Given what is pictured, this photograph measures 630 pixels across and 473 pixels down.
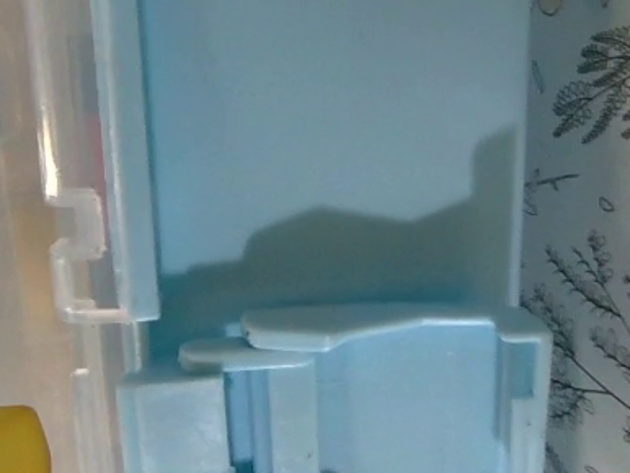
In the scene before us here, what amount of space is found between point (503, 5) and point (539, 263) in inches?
3.05

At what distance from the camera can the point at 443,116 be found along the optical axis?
0.10 m

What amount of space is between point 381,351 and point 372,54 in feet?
0.14

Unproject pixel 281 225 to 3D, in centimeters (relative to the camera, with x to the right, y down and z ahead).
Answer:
(-0.5, -0.2, 9.8)

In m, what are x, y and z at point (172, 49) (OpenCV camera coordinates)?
(-0.021, -0.027, 0.092)

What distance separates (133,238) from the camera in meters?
0.09

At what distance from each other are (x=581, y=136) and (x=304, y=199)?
69 mm

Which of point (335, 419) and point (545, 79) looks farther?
point (545, 79)

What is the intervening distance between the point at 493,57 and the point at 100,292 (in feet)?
0.23

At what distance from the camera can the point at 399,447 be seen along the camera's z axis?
0.321 ft

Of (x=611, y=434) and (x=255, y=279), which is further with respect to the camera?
(x=611, y=434)

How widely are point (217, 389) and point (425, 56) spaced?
57 millimetres

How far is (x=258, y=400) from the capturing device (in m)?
0.09

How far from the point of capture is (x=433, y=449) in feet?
0.32

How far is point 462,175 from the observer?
0.10 metres

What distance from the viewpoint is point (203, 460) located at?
92 mm

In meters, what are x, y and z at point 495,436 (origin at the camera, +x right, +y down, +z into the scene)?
(0.027, 0.030, 0.097)

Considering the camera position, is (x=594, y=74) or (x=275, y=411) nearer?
(x=275, y=411)

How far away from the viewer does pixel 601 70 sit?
0.12 meters

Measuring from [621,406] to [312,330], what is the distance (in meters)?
0.08

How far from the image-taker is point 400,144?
3.80 inches
